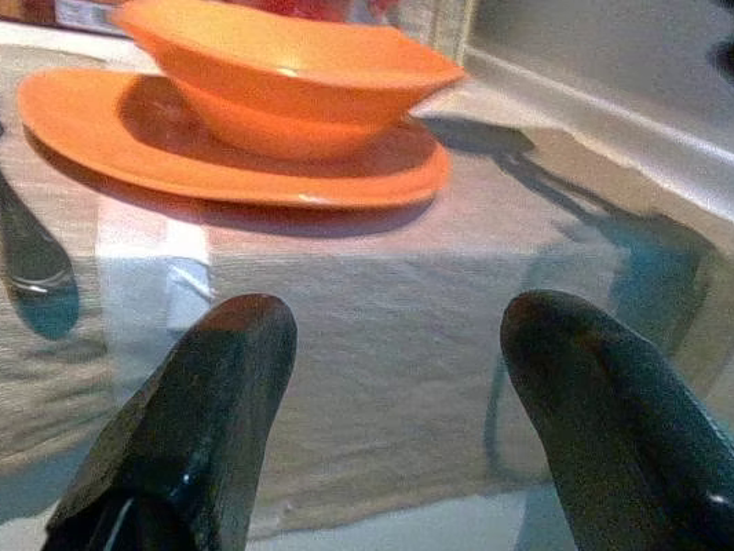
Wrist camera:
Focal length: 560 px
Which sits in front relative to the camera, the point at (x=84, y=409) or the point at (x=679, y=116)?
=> point at (x=84, y=409)
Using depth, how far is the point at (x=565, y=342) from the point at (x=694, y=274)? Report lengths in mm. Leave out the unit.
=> 275
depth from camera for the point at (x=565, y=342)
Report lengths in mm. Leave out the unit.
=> 82
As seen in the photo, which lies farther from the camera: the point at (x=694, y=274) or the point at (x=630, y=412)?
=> point at (x=694, y=274)
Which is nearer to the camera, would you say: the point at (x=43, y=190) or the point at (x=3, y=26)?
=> point at (x=43, y=190)
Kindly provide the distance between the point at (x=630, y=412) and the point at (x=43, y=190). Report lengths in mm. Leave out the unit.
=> 226
